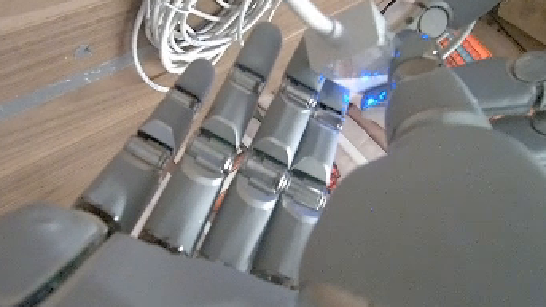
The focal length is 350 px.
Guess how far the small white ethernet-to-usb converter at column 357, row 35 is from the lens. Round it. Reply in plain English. The camera is 0.12 meters from the small white ethernet-to-usb converter at column 357, row 35.
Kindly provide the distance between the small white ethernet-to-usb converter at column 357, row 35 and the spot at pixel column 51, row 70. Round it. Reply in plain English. About 0.27 meters, straight-line.
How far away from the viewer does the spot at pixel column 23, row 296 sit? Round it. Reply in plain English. The depth is 0.05 meters.
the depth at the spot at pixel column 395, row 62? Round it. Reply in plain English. About 0.12 meters from the camera.
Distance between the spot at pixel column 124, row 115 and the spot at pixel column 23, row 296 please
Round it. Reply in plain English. That's roughly 0.40 meters.
